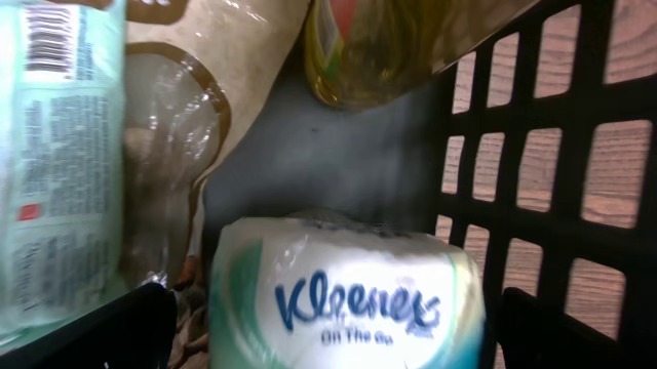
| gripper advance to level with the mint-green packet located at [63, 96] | 4.8 cm |
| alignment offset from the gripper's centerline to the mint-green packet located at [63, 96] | 9.4 cm left; 4.9 cm up |
